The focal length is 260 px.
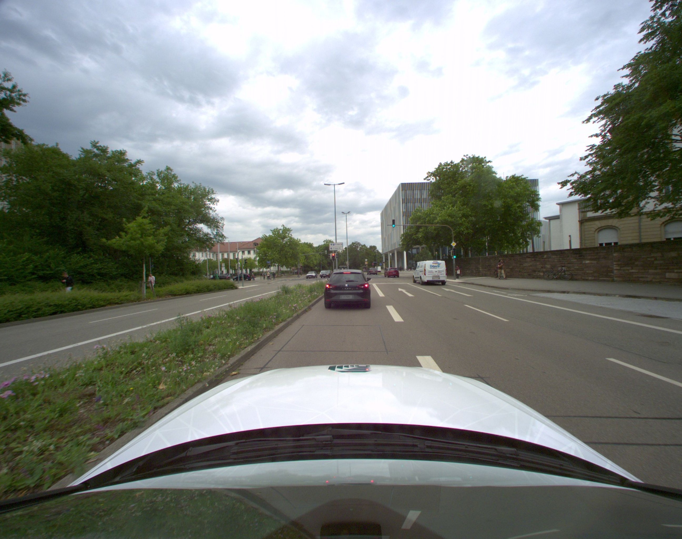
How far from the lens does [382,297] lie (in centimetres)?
1289

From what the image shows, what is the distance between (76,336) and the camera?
22.1 ft

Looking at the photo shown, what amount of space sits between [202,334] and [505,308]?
30.6 ft

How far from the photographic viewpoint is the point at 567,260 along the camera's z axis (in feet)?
61.0

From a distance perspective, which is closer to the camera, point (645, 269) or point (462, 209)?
point (645, 269)

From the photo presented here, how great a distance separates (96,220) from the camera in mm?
18622

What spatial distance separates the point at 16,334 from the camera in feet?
24.8

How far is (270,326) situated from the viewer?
6.00 meters

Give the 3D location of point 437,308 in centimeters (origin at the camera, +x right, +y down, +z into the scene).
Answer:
(333, 145, 922)

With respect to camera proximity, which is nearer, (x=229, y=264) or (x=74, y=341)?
(x=74, y=341)

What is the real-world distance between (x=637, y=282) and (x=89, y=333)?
2488 centimetres

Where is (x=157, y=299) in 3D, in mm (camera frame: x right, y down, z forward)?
(-11866, 1949, 16104)

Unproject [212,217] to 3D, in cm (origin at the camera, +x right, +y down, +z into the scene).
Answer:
(-2073, -773, 3976)

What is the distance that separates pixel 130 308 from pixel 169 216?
14.3m

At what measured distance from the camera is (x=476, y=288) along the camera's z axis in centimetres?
1660

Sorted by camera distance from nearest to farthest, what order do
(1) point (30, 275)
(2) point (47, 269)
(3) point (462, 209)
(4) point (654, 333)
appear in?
1. (4) point (654, 333)
2. (1) point (30, 275)
3. (2) point (47, 269)
4. (3) point (462, 209)

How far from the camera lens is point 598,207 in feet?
45.2

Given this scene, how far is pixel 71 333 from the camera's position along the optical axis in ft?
24.1

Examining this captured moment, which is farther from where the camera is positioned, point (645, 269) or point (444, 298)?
point (645, 269)

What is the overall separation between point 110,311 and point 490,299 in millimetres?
17480

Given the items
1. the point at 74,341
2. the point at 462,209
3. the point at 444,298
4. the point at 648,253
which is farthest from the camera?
the point at 462,209

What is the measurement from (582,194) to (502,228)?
21.8 m

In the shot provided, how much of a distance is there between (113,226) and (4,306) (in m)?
14.6
